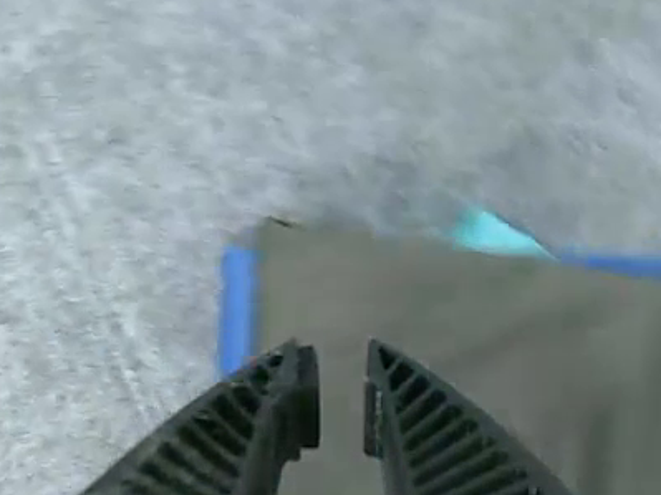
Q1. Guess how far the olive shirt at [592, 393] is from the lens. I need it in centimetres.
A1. About 25.3 cm.

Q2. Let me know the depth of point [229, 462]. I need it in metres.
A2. About 0.103 m.

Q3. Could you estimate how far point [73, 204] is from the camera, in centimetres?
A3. About 27.7 cm.

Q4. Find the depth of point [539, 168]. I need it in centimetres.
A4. About 28.8 cm.

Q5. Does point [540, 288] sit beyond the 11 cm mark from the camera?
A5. Yes.

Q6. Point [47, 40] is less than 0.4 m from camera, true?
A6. Yes.

